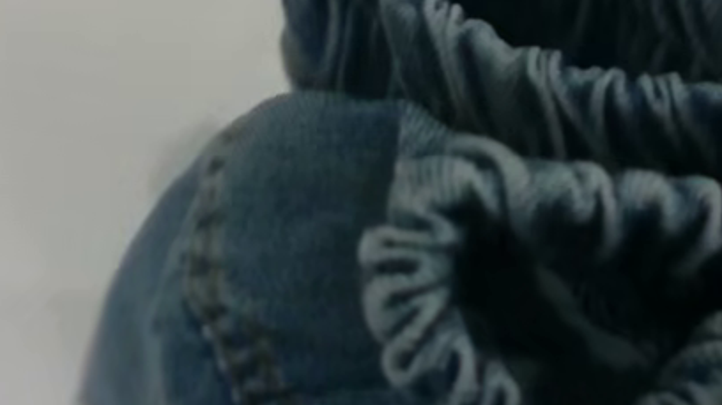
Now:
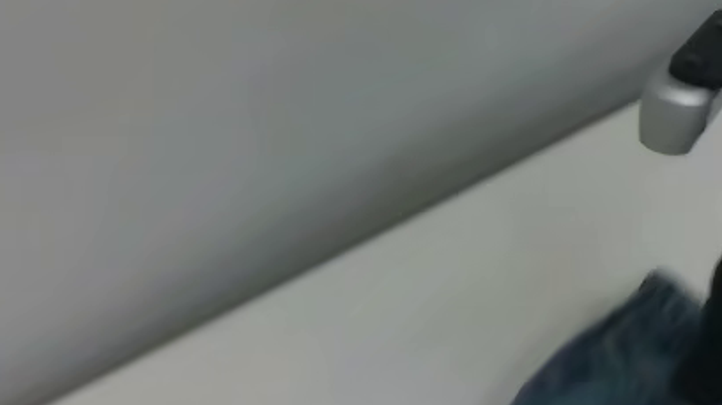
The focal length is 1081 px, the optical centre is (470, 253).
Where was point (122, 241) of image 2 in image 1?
out of view
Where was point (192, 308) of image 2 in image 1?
out of view
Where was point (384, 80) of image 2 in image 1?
out of view
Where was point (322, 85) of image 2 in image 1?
out of view
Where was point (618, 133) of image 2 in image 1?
out of view
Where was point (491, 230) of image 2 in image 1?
out of view
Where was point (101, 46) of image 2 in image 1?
out of view
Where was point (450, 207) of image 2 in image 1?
out of view
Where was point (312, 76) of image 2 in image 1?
out of view
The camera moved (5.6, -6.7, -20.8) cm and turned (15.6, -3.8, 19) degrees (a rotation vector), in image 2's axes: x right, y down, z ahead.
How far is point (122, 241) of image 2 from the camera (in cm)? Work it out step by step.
In image 1: out of view, so can't triangulate
Depth ≈ 58.3 cm
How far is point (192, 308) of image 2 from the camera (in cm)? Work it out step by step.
In image 1: out of view, so can't triangulate
Depth ≈ 66.3 cm
